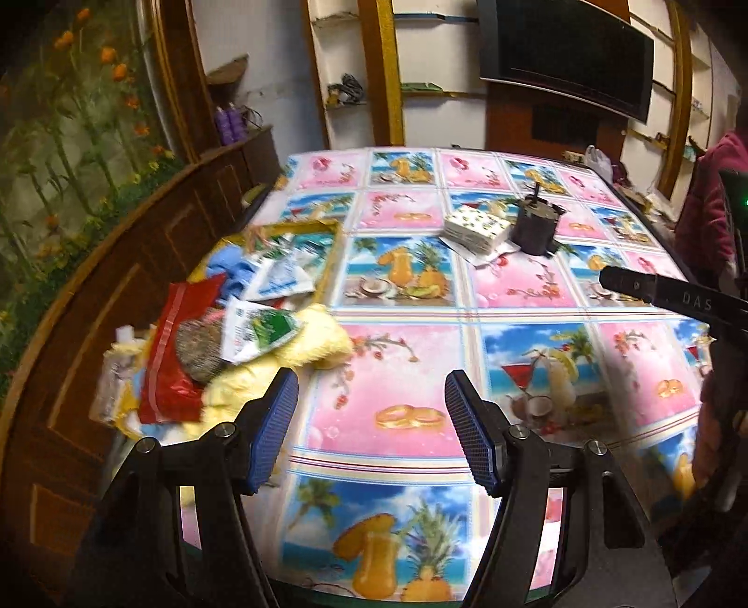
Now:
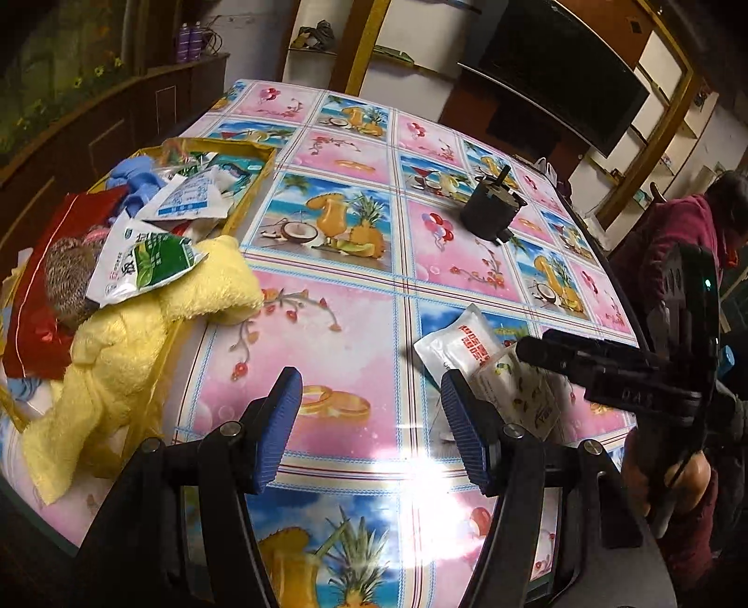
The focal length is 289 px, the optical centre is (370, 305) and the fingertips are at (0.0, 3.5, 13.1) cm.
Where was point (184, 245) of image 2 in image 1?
[287, 316]
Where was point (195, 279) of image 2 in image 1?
[300, 339]
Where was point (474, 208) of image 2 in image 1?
[520, 230]
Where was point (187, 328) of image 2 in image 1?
[299, 373]
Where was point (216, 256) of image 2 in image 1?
[312, 320]
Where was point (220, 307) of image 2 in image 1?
[321, 355]
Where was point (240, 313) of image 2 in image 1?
[337, 358]
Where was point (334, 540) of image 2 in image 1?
[414, 523]
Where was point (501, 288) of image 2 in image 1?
[556, 298]
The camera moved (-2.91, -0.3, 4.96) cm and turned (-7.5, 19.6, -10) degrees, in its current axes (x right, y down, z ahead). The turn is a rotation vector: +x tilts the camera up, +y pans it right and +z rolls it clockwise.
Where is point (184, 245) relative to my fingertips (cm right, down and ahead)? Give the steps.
Match in image 1: (287, 316)
Lens distortion: too large to triangulate
Estimated depth ~ 11.2 cm
Right of the camera ~ -8.7 cm
Down from the camera ~ -2.8 cm
From the fingertips = (right, down, depth) - fingertips = (-8.7, -2.8, 11.2) - (0.0, 3.5, 13.1) = (-8.7, -6.3, -1.9) cm
If I closed now, would that point be between the fingertips? no
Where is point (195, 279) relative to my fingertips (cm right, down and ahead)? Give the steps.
Match in image 1: (300, 339)
Lens distortion: too large to triangulate
Estimated depth ~ 11.8 cm
Right of the camera ~ -8.3 cm
Down from the camera ~ -1.2 cm
From the fingertips = (right, down, depth) - fingertips = (-8.3, -1.2, 11.8) - (0.0, 3.5, 13.1) = (-8.3, -4.7, -1.3) cm
If I closed now, would that point be between the fingertips? no
